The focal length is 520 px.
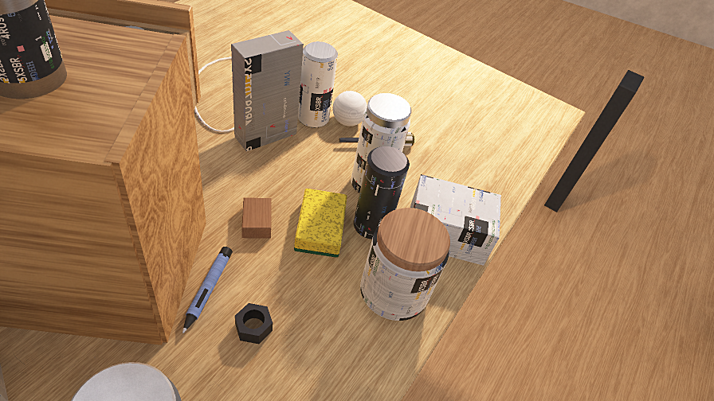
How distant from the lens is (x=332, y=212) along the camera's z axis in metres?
0.715

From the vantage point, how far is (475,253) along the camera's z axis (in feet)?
2.337

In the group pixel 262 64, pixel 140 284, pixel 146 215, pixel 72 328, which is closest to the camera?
pixel 146 215

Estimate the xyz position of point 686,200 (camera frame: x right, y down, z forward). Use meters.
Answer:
(1.473, 0.002, 2.343)

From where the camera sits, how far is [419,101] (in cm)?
95.9

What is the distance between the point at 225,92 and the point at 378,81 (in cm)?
28.0

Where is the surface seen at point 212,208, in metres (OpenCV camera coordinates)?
(-0.200, 0.012, 0.725)

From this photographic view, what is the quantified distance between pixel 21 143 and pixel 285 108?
0.448m

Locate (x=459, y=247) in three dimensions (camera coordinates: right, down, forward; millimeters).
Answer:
(139, 64, 711)

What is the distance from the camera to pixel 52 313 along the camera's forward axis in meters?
0.547

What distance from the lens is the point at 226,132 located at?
2.720 feet

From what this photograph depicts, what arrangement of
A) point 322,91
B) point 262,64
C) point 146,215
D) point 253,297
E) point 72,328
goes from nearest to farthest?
point 146,215 → point 72,328 → point 253,297 → point 262,64 → point 322,91

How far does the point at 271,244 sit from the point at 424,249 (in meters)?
0.225

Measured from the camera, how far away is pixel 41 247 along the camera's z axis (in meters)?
0.458

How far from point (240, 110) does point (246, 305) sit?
0.984 ft

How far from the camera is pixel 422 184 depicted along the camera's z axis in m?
0.724

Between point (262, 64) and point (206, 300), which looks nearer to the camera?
point (206, 300)

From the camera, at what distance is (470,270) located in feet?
2.360

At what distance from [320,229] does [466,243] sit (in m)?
0.196

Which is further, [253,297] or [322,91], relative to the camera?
[322,91]

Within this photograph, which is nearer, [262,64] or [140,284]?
[140,284]

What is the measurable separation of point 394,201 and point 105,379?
0.385m

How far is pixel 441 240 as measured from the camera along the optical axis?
1.928 ft
